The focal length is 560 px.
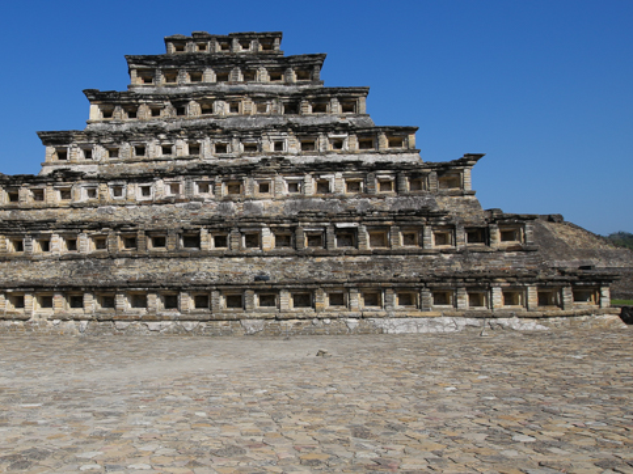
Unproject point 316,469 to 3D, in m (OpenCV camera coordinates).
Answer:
(-0.03, 2.07, 4.99)

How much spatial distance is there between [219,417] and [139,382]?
2.85 metres

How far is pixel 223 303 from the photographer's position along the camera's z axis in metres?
17.7

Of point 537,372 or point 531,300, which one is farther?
point 531,300

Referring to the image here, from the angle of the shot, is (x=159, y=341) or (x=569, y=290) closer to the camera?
(x=159, y=341)

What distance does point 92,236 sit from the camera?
1914 cm

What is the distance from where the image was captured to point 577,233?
1287 inches

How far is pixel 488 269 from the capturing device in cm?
1980

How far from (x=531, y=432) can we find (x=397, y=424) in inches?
53.3

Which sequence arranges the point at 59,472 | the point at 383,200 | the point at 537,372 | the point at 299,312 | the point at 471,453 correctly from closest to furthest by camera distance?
the point at 59,472
the point at 471,453
the point at 537,372
the point at 299,312
the point at 383,200

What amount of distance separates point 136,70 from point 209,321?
1662 cm

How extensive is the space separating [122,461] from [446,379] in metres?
6.31

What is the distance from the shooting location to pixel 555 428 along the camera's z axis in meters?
6.77

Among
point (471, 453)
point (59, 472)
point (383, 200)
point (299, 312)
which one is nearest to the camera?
point (59, 472)

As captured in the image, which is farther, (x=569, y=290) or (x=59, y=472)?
(x=569, y=290)

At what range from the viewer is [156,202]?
21414mm

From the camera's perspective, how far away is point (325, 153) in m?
24.6

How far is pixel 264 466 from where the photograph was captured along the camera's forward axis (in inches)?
196

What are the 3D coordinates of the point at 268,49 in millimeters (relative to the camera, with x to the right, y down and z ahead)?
(-2963, -10315, 32063)

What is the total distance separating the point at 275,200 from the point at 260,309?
562cm

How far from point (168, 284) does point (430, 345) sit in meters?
7.94

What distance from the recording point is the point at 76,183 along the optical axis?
2113 cm

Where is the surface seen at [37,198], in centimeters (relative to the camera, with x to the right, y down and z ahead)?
(-1117, -161, 2092)
